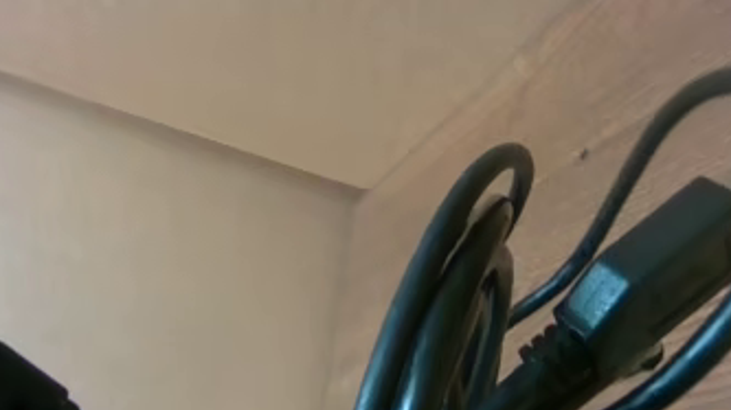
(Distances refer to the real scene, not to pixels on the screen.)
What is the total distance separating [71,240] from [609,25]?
0.765 m

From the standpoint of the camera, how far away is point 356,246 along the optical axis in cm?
108.8

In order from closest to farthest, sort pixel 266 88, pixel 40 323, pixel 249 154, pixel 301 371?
1. pixel 266 88
2. pixel 40 323
3. pixel 301 371
4. pixel 249 154

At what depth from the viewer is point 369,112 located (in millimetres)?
895

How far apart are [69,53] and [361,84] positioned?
364mm

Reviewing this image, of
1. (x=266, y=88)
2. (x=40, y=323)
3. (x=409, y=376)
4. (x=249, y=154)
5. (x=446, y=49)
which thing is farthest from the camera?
(x=249, y=154)

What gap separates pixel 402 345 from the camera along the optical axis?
0.293 ft

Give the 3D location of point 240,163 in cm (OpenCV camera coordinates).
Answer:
(-19.4, -6.3, 111.9)

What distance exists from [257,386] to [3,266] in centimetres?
38.8

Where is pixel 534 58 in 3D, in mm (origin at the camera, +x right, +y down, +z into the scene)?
(162, -139, 695)

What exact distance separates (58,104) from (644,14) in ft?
2.740

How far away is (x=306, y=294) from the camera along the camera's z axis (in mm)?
1094

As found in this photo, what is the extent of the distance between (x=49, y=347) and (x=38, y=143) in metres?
0.295

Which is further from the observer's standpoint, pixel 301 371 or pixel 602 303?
pixel 301 371

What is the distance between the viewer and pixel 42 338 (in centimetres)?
95.3

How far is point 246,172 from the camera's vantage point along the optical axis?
111.7 centimetres

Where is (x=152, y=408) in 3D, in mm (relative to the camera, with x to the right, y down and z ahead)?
(-296, 284, 971)

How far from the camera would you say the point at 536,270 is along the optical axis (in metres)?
0.586

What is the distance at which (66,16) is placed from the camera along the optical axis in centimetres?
81.4

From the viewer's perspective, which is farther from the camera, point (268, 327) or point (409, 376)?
point (268, 327)

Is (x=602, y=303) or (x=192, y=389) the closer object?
(x=602, y=303)

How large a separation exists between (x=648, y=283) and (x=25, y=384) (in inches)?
5.42

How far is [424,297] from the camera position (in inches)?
3.65
